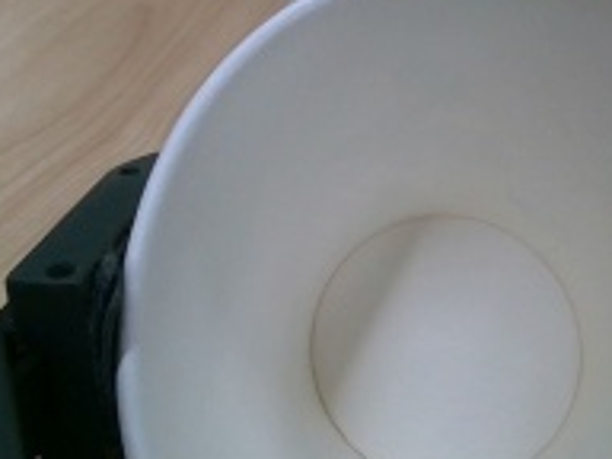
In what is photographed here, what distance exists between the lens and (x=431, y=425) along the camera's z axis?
0.104 metres

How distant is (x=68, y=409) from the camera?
7.1cm

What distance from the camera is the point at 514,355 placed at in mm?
102

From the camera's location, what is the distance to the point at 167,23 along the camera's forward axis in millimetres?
263

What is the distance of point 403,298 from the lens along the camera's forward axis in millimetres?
106

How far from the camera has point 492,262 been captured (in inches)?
4.03

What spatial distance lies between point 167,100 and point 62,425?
19.0cm

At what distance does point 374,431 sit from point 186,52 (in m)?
0.188

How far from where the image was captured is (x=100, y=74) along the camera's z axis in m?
0.251

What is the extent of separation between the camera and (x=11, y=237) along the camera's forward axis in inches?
8.72

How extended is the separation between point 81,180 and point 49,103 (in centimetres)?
3.4

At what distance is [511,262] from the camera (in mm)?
102

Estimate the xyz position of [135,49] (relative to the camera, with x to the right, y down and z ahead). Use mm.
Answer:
(-62, -67, 257)

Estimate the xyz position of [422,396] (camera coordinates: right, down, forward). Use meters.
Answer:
(0.018, 0.025, 0.104)

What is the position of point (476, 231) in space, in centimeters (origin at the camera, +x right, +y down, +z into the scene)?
(2.6, 0.0, 10.3)
